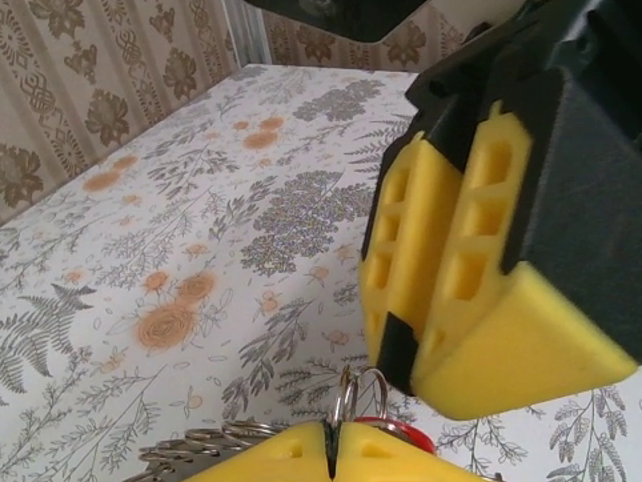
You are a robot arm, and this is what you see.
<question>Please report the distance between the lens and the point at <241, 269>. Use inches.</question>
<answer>Roughly 16.4 inches.</answer>
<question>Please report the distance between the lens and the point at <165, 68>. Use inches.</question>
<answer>Roughly 28.7 inches.</answer>
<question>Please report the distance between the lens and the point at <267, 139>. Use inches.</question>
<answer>Roughly 23.5 inches.</answer>
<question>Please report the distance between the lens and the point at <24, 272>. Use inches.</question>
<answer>Roughly 18.1 inches.</answer>
